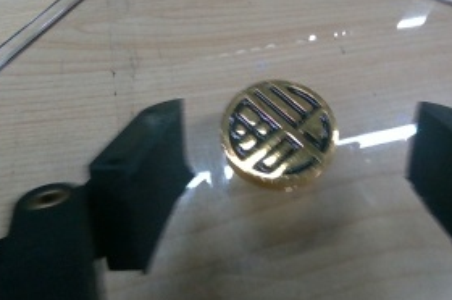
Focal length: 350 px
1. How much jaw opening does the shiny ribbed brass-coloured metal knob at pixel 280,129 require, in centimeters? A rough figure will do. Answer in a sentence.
A gripper closing on the shiny ribbed brass-coloured metal knob at pixel 280,129 needs an opening of about 3 cm.
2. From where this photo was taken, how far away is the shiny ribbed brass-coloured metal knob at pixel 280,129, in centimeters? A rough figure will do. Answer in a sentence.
The shiny ribbed brass-coloured metal knob at pixel 280,129 has a depth from the camera of 10 cm.
